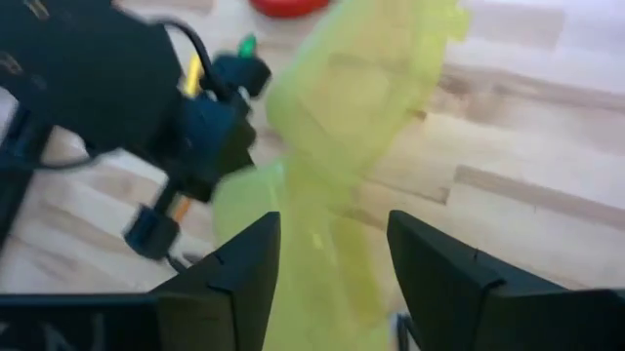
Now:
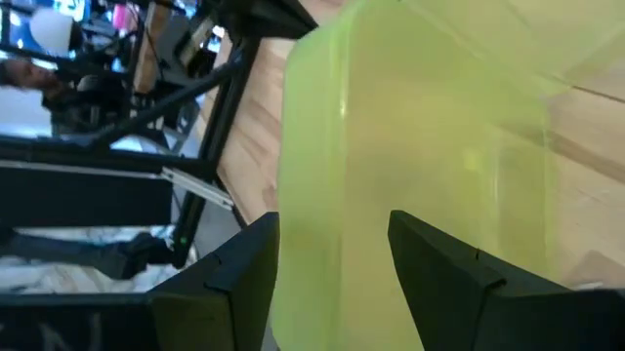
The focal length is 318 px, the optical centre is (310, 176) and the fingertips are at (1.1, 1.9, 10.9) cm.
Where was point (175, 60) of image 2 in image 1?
out of view
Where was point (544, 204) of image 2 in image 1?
[364, 260]
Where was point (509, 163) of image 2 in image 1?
[336, 234]
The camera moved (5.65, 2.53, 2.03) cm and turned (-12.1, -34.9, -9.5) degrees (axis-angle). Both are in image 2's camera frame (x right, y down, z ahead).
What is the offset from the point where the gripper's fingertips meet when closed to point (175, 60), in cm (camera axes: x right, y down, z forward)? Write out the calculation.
Match in image 1: out of view, so can't triangulate
Depth by eye ≈ 24.8 cm
Right of the camera ≈ -10.7 cm
Down from the camera ≈ -9.1 cm
From the fingertips = (right, down, depth) - fingertips = (-10.7, -9.1, 24.8) - (1.1, 1.9, 10.9) = (-11.8, -11.0, 13.9) cm
Would the fingertips close on that exact spot? no
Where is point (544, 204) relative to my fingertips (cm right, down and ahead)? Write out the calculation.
Match in image 1: (364, 260)
Lens distortion: small
With the camera's turn undone = (364, 260) rotated by (12.1, 34.9, 9.5) degrees = (597, 236)
Disparity in x = 597 - 544 = 53 px
Pixels from centre = 597 - 310 = 287 px
Depth = (focal length * move right - pixels from centre * move ahead) / disparity = (318 * 5.65 - 287 * 2.03) / 53 = (1796.7 - 582.61) / 53 = 1214.09 / 53 = 22.9 cm
Right of the camera ≈ 17.0 cm
Down from the camera ≈ 2.1 cm
From the fingertips = (right, down, depth) - fingertips = (17.0, 2.1, 22.9) - (1.1, 1.9, 10.9) = (15.9, 0.2, 12.0) cm
Would the fingertips close on that exact spot? no
